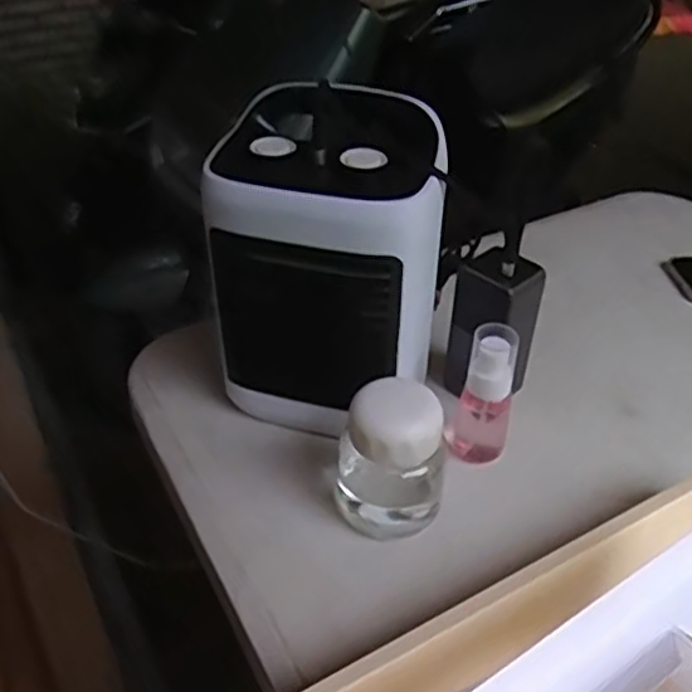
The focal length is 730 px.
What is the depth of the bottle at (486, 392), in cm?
55.8
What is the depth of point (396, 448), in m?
0.486
